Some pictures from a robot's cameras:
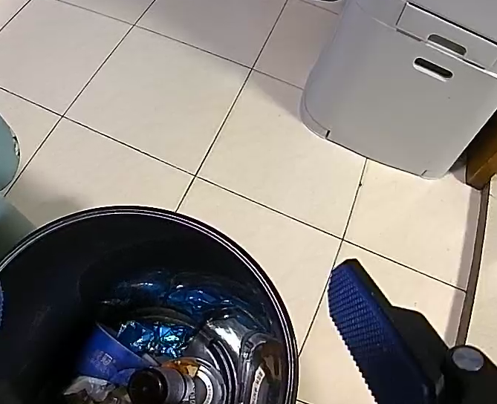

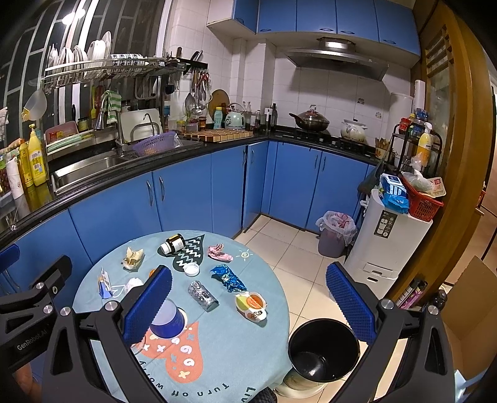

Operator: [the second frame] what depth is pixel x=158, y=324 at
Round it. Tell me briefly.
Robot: Around 28 centimetres.
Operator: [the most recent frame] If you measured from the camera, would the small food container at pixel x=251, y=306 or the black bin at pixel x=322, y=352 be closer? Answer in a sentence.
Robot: The small food container is in front.
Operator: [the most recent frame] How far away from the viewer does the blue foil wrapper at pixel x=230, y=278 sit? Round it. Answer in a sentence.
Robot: I'd say 44 centimetres.
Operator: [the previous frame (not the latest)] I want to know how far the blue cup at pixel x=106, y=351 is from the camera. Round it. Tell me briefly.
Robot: Estimated at 43 centimetres.
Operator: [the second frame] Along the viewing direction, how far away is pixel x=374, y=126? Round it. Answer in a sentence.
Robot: Its depth is about 144 centimetres.
